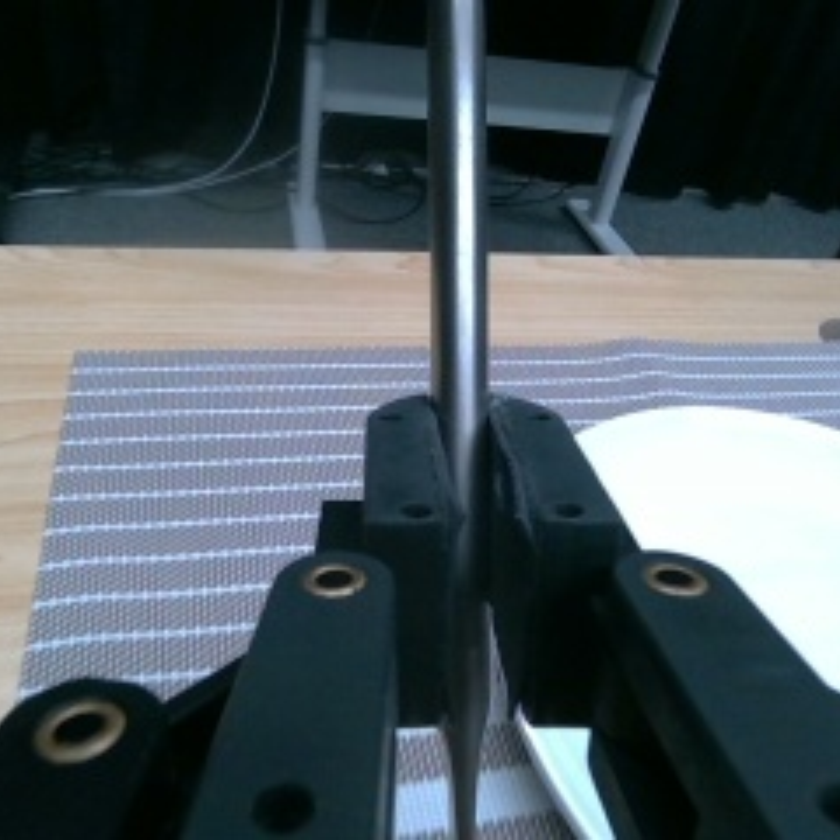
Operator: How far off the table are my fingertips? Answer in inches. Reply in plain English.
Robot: To bring its tips level with the table, the hand must descend 4.0 inches.
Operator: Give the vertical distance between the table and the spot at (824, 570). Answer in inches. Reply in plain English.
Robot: The spot at (824, 570) is 0.0 inches above the table.
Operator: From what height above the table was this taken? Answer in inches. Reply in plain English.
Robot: The lens's height over the table is 7.1 inches.
